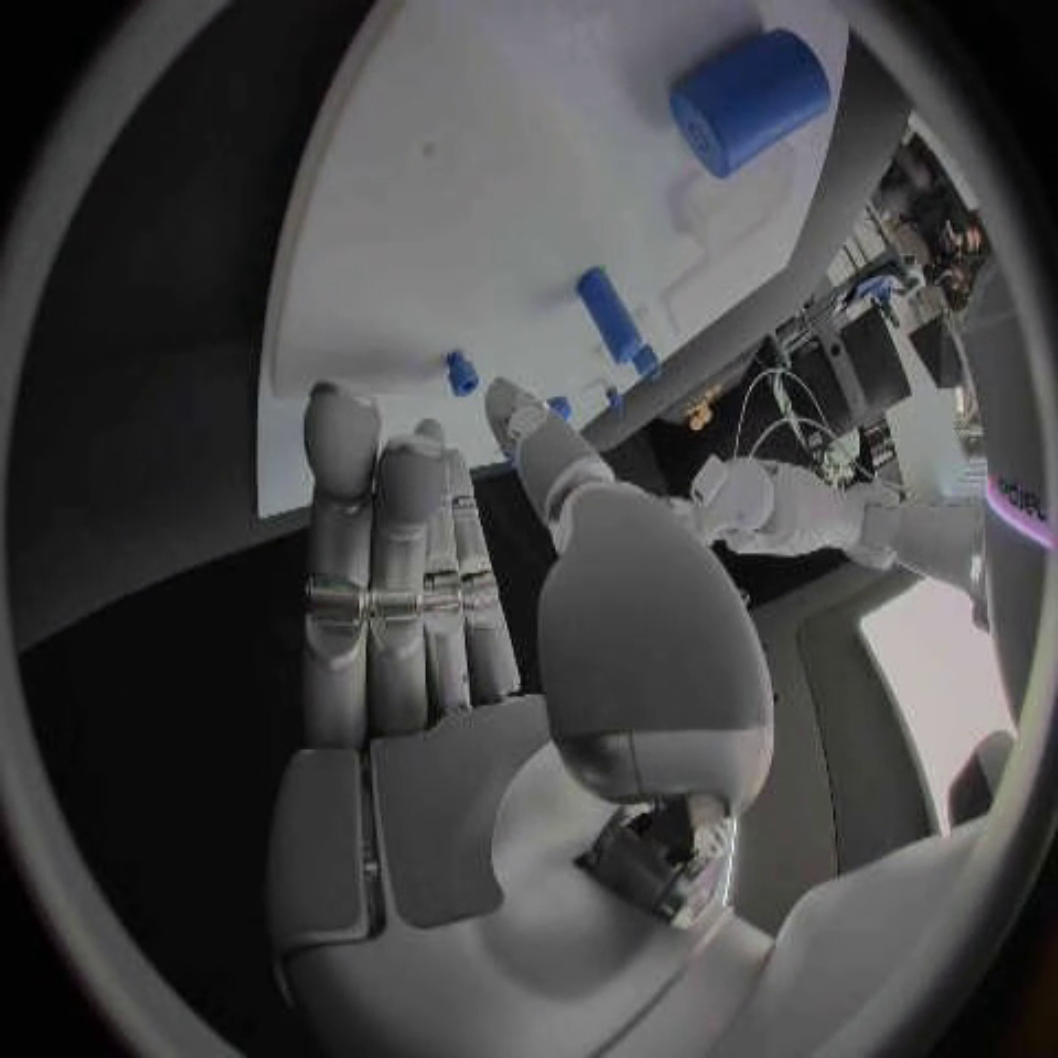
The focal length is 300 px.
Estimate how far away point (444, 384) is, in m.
0.152
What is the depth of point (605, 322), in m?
0.122
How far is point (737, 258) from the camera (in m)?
0.166
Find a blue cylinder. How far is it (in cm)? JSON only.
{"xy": [618, 331], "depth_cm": 11.9}
